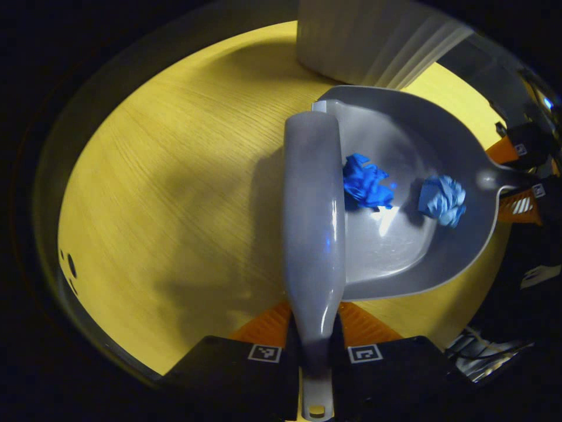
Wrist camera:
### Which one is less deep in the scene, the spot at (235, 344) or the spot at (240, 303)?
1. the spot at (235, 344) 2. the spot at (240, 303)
1. the spot at (235, 344)

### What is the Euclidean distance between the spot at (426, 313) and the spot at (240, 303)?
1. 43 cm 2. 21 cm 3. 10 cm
2. 21 cm

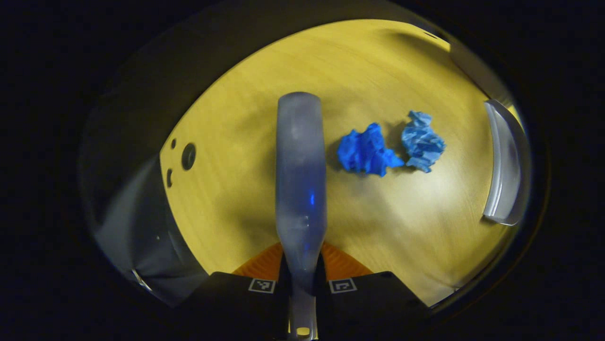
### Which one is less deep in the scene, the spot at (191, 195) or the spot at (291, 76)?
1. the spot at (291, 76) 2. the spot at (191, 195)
1. the spot at (291, 76)

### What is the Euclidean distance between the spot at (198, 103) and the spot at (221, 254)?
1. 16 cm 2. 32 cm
2. 32 cm

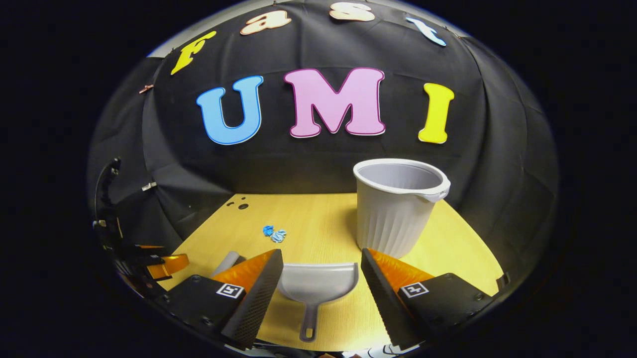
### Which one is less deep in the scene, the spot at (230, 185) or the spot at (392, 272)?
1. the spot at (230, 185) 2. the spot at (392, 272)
2. the spot at (392, 272)

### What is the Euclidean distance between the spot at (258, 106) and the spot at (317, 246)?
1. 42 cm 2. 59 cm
2. 59 cm

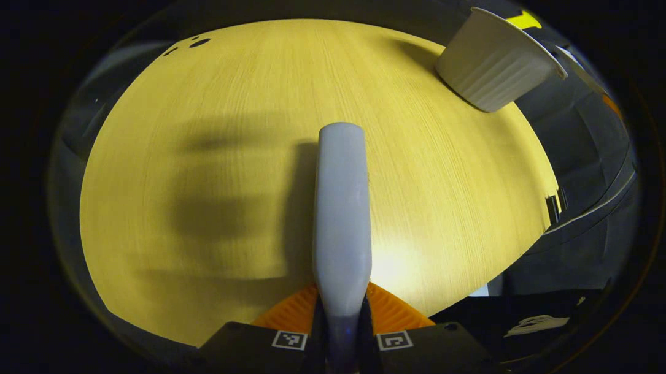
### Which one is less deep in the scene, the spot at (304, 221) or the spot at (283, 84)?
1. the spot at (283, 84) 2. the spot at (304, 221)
2. the spot at (304, 221)

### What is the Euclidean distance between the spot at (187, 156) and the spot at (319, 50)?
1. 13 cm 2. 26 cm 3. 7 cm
2. 26 cm

